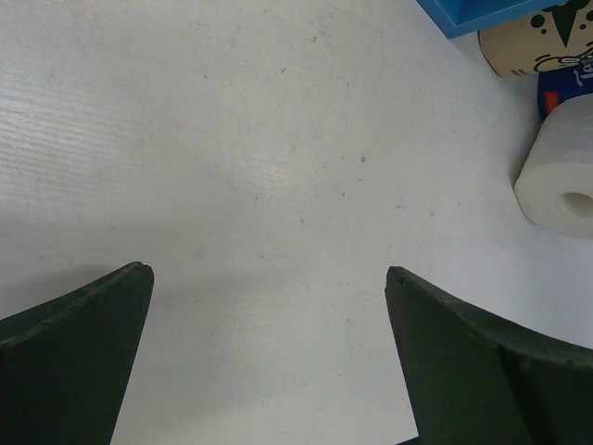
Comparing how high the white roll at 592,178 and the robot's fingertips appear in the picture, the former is higher.
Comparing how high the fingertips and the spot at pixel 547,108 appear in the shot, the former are lower.
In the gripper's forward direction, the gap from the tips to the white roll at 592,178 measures 17.9 cm.
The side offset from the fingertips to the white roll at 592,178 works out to 28.1 cm right.
